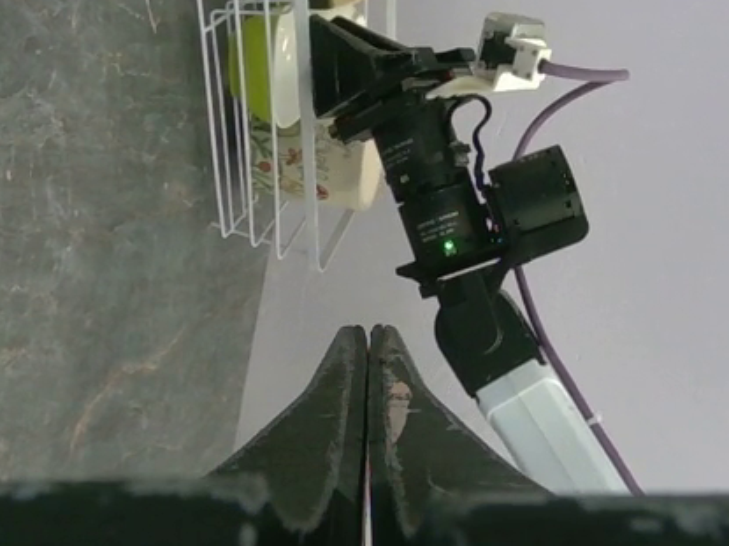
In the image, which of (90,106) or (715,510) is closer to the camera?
(715,510)

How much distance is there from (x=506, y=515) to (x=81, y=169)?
515mm

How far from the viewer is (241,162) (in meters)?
0.713

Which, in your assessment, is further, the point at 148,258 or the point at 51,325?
the point at 148,258

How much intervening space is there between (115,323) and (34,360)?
0.307 feet

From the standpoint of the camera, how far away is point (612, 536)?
0.032 meters

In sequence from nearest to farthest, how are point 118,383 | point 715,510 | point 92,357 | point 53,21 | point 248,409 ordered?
point 715,510 < point 53,21 < point 92,357 < point 118,383 < point 248,409

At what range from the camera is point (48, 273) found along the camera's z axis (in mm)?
484

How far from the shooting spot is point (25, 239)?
458mm

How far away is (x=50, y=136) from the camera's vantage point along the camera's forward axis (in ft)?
1.526

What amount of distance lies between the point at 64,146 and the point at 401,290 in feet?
1.597

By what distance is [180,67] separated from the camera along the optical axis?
24.01 inches

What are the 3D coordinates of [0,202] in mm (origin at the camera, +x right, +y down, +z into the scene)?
(-206, -40, 430)

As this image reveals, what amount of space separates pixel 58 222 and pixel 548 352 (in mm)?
337

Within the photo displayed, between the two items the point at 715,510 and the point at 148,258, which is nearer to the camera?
the point at 715,510

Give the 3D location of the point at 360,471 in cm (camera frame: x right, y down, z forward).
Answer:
(0.0, 2.2, 8.3)

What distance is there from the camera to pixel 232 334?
2.657 ft

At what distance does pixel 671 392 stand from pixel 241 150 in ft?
1.724

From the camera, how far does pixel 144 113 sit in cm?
56.8

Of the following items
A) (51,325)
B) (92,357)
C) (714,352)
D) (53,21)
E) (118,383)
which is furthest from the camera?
(714,352)

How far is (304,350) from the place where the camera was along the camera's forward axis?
0.900 meters

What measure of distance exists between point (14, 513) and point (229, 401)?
819 mm

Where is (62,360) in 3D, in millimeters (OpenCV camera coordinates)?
(-203, 59, 513)
